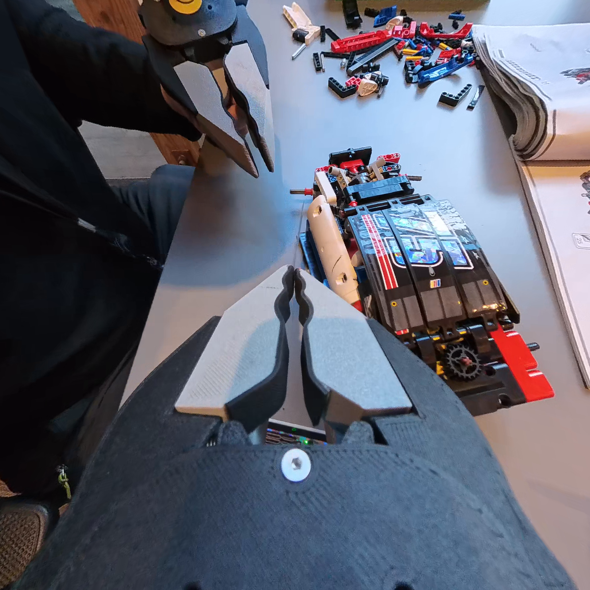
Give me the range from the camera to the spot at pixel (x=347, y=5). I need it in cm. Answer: 41.9 cm
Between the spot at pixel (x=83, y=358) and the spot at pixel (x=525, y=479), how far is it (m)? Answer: 0.393 m
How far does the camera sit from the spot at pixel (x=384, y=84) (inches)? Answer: 13.0 in
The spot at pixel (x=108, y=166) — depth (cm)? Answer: 136.9 cm
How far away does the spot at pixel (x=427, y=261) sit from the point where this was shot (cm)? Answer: 15.2 cm
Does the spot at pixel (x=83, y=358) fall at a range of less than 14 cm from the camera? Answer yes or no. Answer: no
